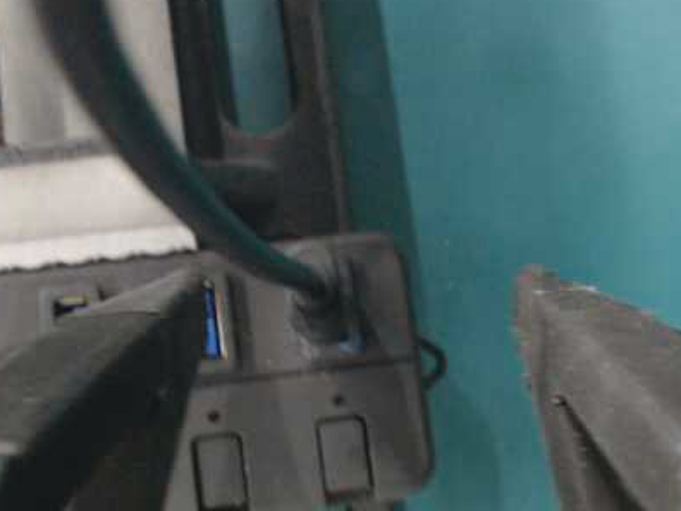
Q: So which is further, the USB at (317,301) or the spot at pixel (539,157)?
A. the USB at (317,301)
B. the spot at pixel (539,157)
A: B.
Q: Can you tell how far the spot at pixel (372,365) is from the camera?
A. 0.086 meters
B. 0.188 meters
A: B.
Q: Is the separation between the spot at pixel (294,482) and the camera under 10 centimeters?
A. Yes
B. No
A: B.
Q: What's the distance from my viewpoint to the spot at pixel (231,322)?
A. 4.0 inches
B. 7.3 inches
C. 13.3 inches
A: B.
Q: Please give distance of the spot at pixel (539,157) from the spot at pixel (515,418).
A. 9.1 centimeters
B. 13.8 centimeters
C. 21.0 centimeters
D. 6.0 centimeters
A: D.
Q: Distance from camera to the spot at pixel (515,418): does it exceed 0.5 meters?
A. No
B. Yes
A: A.
